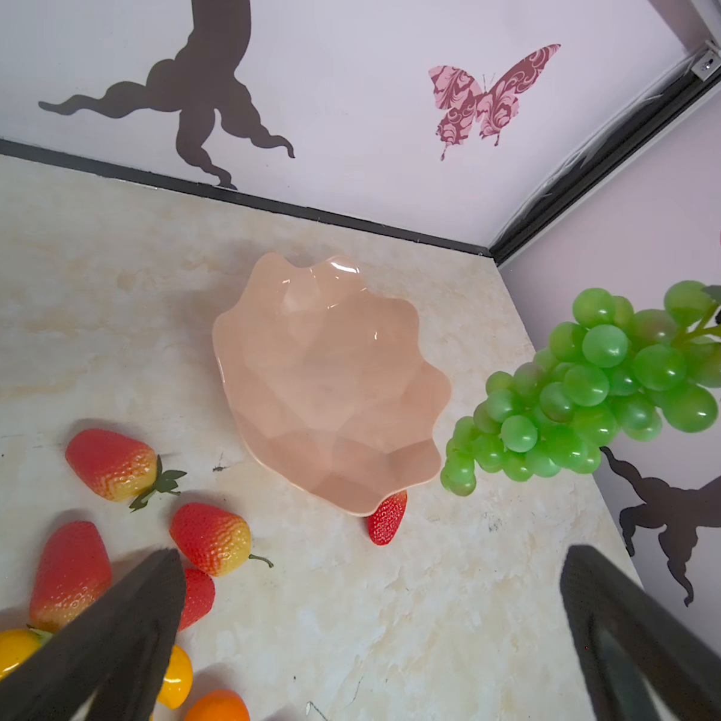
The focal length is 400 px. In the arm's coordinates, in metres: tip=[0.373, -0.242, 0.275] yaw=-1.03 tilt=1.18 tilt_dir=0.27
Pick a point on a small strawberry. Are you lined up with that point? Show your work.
Small strawberry: pixel (397, 506)
Going straight down, the gripper lands at: (164, 630)
Offset right in the picture ≈ 0.178 m
Offset up in the picture ≈ 0.095 m
Picture right, in the arm's axes = (cos(yaw), sin(yaw)) = (cos(-1.03), sin(-1.03)) = (0.515, -0.857)
Picture up, in the arm's axes = (-sin(yaw), cos(yaw)) = (0.857, 0.515)
Move = offset right * picture right + offset up * picture up = 0.178 * (0.515, -0.857) + 0.095 * (0.857, 0.515) = (0.173, -0.104) m
New position = tip + move = (0.373, -0.242) + (0.173, -0.104) = (0.546, -0.346) m
Distance to move = sqrt(0.173^2 + (-0.104)^2) = 0.202 m
Lined up (within 0.02 m)? 0.202 >= 0.02, so no
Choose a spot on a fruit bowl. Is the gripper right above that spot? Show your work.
Fruit bowl: pixel (337, 396)
Going straight down, the gripper lands at: (164, 630)
Offset right in the picture ≈ 0.121 m
Offset up in the picture ≈ 0.202 m
Picture right, in the arm's axes = (cos(yaw), sin(yaw)) = (cos(-1.03), sin(-1.03)) = (0.515, -0.857)
Picture up, in the arm's axes = (-sin(yaw), cos(yaw)) = (0.857, 0.515)
Move = offset right * picture right + offset up * picture up = 0.121 * (0.515, -0.857) + 0.202 * (0.857, 0.515) = (0.235, 0.000) m
New position = tip + move = (0.373, -0.242) + (0.235, 0.000) = (0.608, -0.242) m
Distance to move = sqrt(0.235^2 + 0.000^2) = 0.235 m
Lined up (within 0.02 m)? 0.235 >= 0.02, so no
